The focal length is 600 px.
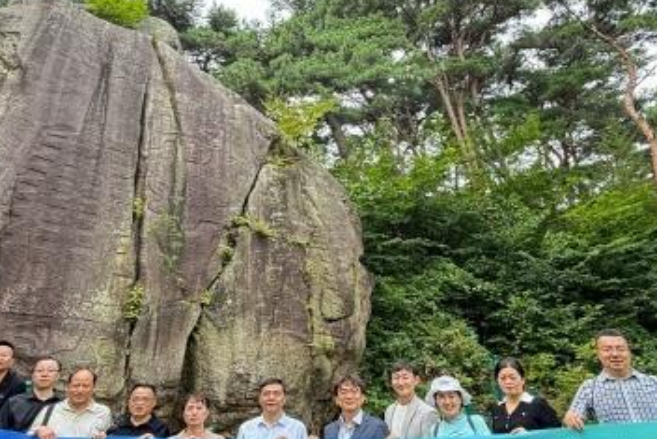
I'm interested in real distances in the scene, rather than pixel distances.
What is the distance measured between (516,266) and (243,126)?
6906 millimetres

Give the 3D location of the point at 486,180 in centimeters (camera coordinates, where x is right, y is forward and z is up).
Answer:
(394, 1477, 100)

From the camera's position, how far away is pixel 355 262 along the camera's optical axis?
30.8 feet

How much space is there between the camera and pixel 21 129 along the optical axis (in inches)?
306

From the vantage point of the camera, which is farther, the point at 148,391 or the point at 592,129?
the point at 592,129

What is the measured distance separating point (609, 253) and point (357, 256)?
7220 mm

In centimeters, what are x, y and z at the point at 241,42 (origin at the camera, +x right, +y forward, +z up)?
(-272, 1840, 558)

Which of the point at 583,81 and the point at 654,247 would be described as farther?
the point at 583,81

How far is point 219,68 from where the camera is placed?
18.3 meters

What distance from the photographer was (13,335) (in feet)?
22.1

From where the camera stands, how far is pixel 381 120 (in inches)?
693

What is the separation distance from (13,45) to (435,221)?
28.0ft

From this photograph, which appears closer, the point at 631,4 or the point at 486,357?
the point at 486,357

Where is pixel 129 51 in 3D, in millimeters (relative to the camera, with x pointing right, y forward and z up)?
(-3117, 9255, 2648)

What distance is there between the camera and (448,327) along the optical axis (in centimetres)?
1080

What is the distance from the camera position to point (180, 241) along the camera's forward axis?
8098 millimetres

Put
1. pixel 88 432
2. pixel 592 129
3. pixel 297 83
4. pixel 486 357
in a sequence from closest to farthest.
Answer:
pixel 88 432
pixel 486 357
pixel 297 83
pixel 592 129

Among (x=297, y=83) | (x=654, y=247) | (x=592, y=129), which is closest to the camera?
(x=654, y=247)

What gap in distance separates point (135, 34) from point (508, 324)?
28.4ft

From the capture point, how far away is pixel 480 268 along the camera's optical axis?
41.7 feet

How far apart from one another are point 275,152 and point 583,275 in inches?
292

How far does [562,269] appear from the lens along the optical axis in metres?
12.9

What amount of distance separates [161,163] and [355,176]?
5653mm
